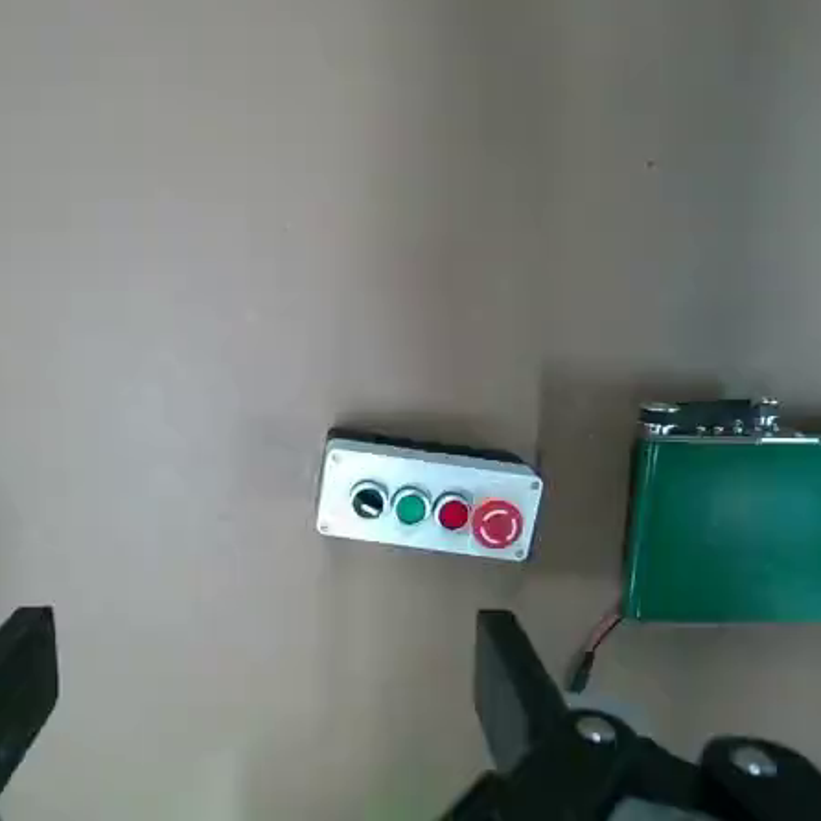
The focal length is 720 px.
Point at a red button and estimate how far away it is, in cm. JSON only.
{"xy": [496, 518], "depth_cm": 54.4}
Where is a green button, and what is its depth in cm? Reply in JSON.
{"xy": [409, 507], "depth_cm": 55.0}
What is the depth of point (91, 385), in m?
0.610
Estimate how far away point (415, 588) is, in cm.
64.6
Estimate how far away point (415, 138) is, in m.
0.570
